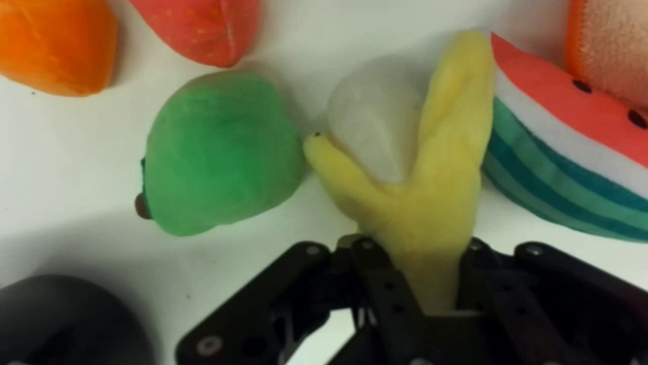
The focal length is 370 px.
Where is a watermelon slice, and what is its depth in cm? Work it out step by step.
Position in the image: (572, 142)
Endpoints: (530, 211), (594, 91)
Apparent span = sqrt((594 - 530)**2 + (211 - 91)**2) = 136 px
Real span ~ 5.1 cm
Distance from the camera = focal length * real span / apparent span = 370 * 5.1 / 136 = 13.9 cm
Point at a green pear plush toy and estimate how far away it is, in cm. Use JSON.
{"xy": [223, 152], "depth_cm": 13.3}
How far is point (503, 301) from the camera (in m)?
0.091
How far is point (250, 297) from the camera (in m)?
0.100
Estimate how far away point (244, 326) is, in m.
0.090
